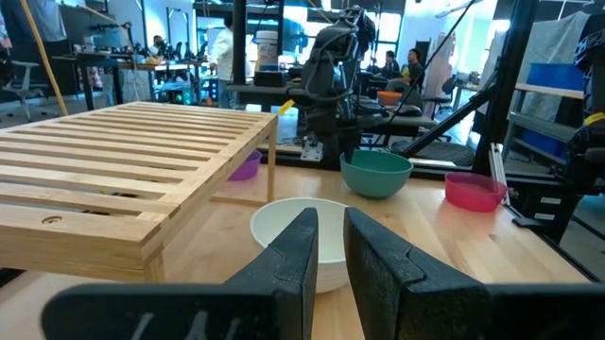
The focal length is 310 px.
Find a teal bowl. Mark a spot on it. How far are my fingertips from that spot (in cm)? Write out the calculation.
Where the fingertips would meet: pixel (333, 226), depth: about 11.0 cm
Teal bowl: pixel (376, 173), depth: about 58.2 cm
Ahead = object depth - fingertip depth = 58.2 - 11.0 = 47.2 cm
Right of the fingertips: about 12.6 cm
Down from the fingertips: about -1.8 cm
Straight-line distance = sqrt(ahead^2 + right^2 + down^2) = sqrt(47.2^2 + 12.6^2 + (-1.8)^2) = 48.9 cm
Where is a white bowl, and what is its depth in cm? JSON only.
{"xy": [276, 215], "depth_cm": 41.3}
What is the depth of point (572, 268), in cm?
44.3
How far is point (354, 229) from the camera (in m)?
0.089
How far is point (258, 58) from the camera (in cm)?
133.8
